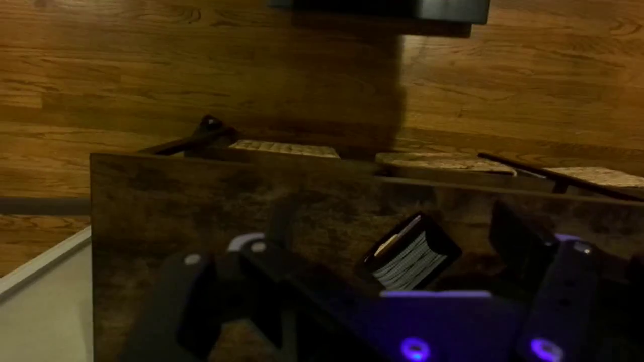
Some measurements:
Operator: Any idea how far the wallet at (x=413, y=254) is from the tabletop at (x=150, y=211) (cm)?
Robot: 36.0cm
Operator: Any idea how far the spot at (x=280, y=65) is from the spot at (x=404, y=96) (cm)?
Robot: 42.6cm
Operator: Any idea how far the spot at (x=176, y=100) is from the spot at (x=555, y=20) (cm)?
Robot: 127.8cm
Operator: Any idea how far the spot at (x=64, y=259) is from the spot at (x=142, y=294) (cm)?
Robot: 61.0cm
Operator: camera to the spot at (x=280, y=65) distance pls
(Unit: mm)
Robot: 1207mm
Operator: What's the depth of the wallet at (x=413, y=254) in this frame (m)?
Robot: 0.499m
